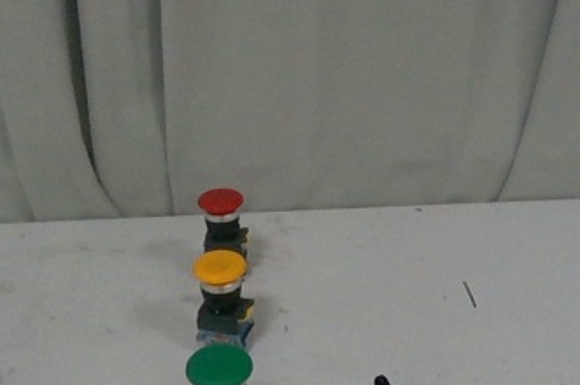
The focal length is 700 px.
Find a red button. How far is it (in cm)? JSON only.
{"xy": [219, 202], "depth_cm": 57.7}
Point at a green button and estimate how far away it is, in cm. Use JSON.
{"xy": [219, 368], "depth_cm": 39.2}
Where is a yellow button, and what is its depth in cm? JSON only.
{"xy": [219, 266], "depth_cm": 48.8}
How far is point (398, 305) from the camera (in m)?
0.574
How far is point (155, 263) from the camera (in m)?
0.640
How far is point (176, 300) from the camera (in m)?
0.587
